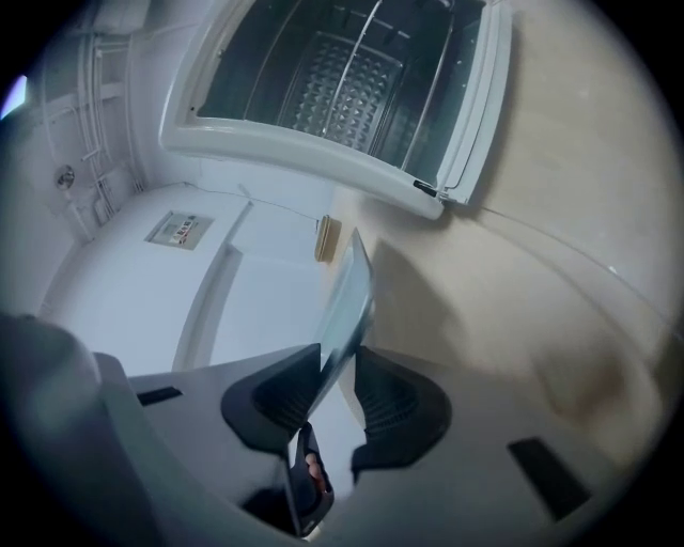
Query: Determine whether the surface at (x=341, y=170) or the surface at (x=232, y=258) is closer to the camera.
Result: The surface at (x=341, y=170)
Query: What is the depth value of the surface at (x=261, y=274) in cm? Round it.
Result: 129 centimeters
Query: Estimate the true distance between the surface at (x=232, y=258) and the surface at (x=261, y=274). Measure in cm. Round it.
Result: 32 centimeters
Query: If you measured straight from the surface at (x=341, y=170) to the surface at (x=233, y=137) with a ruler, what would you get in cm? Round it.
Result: 8 centimeters
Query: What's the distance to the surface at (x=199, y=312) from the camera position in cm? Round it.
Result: 90 centimeters
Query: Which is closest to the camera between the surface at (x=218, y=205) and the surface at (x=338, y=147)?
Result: The surface at (x=338, y=147)
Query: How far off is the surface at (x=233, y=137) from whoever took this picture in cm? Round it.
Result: 8 centimeters
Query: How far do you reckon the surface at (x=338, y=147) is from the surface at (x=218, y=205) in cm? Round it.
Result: 188 centimeters
